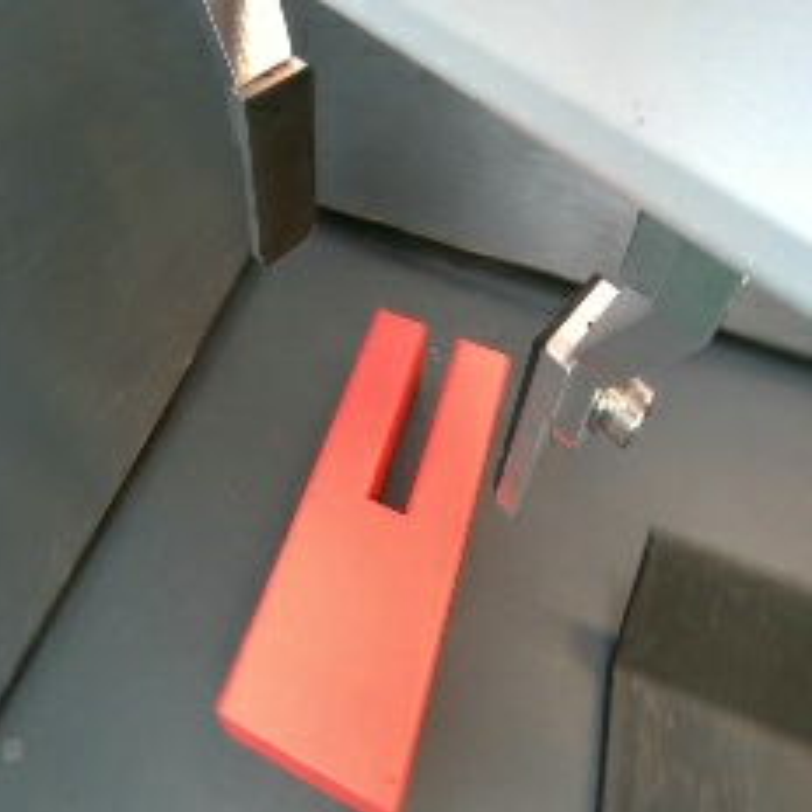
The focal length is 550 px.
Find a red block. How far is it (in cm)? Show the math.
Position in the image: (330, 677)
Edges: (288, 532), (449, 591)
Span in the image = sqrt((449 - 288)^2 + (591 - 532)^2) = 171 px
Real span: about 6.1 cm
Depth = focal length * real span / span in the image = 550 * 6.1 / 171 = 19.6 cm
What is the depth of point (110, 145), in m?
0.25
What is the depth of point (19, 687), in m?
0.21
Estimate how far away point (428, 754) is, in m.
0.20
